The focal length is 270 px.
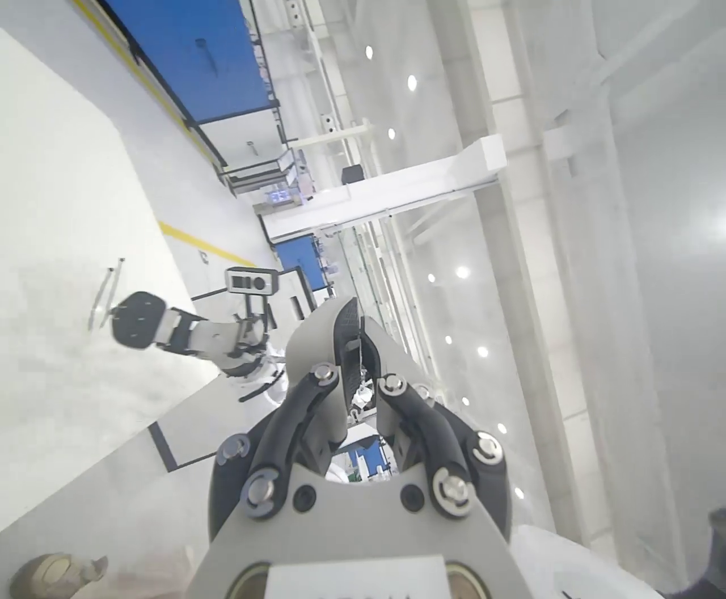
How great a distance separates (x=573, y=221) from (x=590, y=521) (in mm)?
3091

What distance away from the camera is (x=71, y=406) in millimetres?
287

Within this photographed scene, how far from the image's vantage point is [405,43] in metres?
2.824

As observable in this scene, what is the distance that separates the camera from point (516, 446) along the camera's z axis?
356.2 centimetres

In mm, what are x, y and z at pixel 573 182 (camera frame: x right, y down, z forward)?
(1758, -1080, 2061)

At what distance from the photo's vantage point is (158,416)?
1.379ft

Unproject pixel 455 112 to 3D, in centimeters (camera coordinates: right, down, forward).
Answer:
(104.3, -214.8, 270.2)

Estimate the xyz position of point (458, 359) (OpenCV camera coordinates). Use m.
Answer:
(1.643, 0.709, 4.206)

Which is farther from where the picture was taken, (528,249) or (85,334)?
(528,249)

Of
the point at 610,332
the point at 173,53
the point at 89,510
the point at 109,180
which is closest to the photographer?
the point at 109,180

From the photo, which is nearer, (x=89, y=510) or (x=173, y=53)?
(x=89, y=510)

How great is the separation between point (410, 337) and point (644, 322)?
10.679ft

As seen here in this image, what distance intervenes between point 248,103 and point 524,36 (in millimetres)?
2451

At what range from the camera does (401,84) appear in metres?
3.127

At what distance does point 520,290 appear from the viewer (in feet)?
9.141

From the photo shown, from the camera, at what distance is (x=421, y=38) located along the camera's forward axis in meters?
2.643

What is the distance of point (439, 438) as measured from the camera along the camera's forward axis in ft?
0.230

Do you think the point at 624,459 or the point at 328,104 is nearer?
the point at 624,459

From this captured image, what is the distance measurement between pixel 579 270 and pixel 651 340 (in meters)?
0.746

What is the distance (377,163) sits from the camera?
4.091 meters

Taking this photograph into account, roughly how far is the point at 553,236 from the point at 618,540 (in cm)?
319.9

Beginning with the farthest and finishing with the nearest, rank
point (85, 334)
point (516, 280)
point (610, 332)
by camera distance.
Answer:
point (516, 280) → point (610, 332) → point (85, 334)

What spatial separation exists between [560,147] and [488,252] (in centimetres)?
111.0
